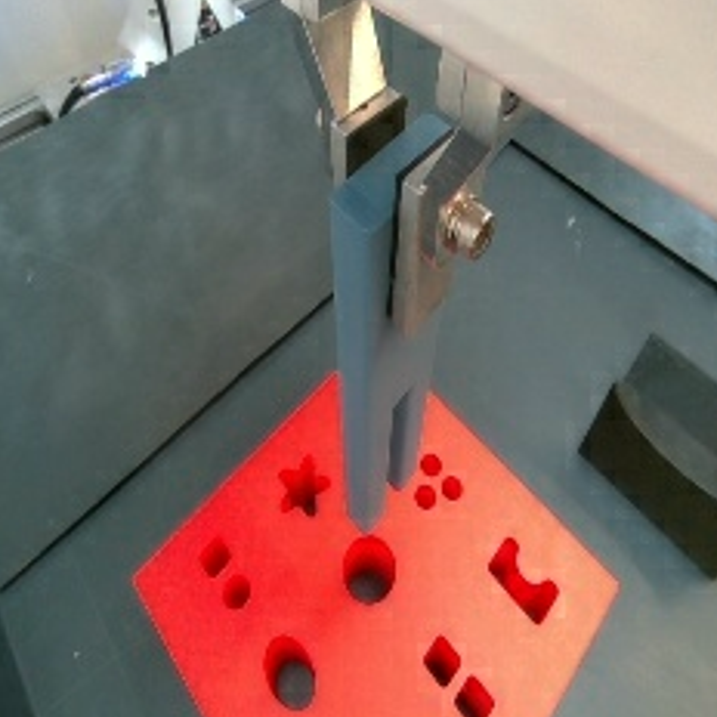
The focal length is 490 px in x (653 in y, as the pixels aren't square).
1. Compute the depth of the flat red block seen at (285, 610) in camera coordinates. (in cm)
31 cm
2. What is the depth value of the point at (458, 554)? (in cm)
32 cm
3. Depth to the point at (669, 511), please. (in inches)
15 in
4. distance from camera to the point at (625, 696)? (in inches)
13 in
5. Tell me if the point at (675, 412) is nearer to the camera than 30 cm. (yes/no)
no
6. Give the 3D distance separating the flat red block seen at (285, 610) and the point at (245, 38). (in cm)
34 cm
